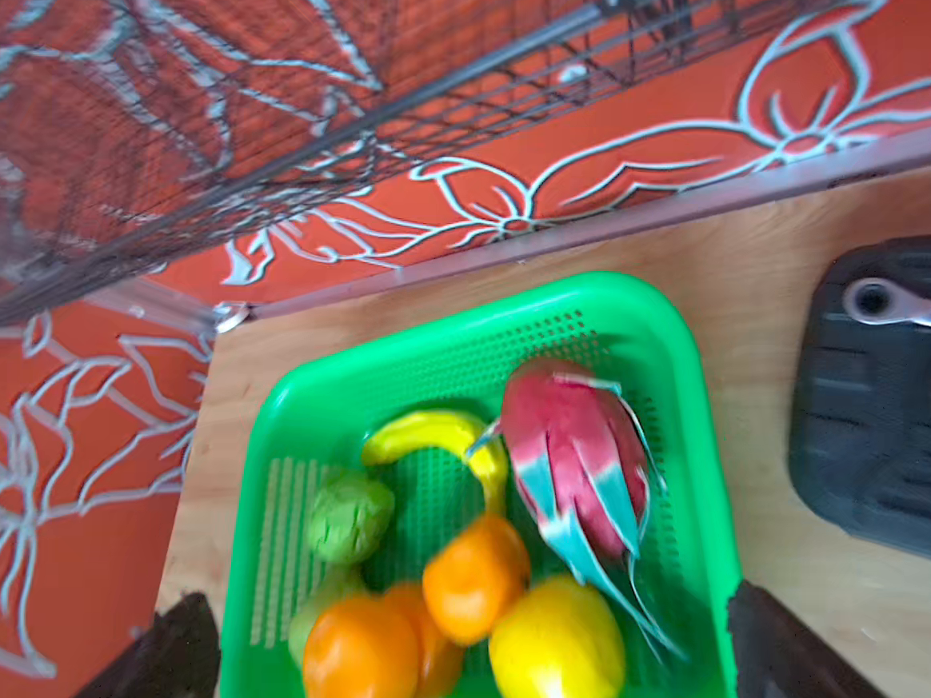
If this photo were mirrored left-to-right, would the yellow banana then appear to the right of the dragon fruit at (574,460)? yes
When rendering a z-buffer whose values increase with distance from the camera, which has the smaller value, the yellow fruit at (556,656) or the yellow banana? the yellow fruit
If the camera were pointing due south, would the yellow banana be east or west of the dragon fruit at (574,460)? east
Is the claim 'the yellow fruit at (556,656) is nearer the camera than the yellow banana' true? yes
